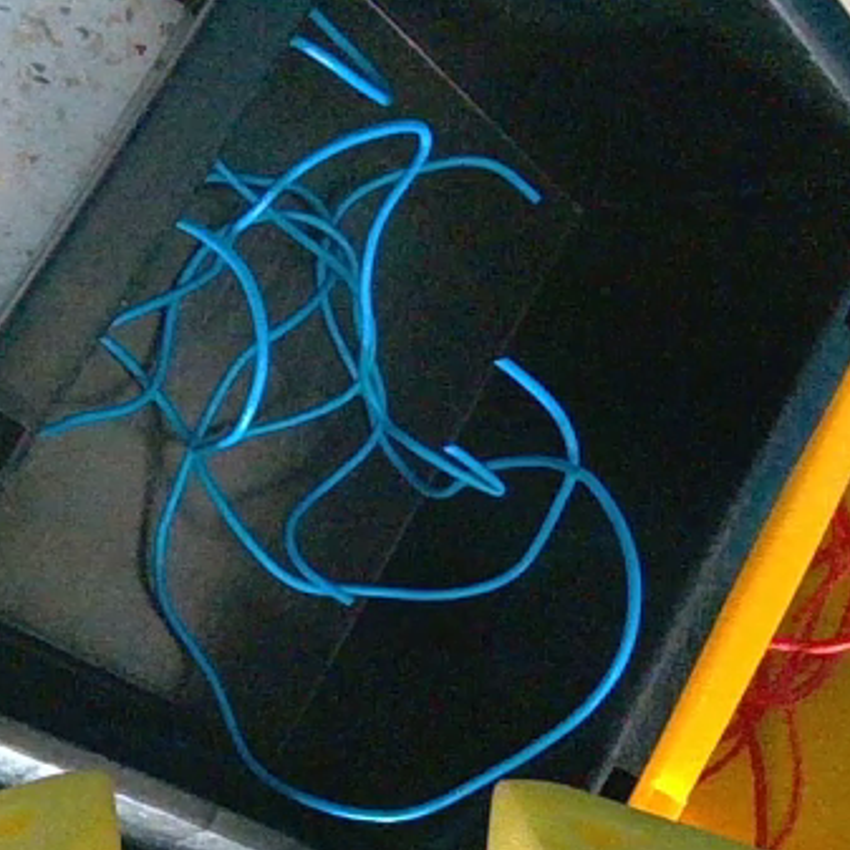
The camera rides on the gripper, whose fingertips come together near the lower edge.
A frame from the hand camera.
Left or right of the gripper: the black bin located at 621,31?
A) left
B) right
B)
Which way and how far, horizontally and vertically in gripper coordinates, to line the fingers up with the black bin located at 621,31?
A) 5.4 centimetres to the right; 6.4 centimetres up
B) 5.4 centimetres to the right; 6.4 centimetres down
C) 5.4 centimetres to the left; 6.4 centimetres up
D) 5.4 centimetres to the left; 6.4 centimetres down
A)
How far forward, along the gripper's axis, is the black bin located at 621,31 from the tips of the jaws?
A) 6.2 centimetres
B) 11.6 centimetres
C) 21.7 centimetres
B)
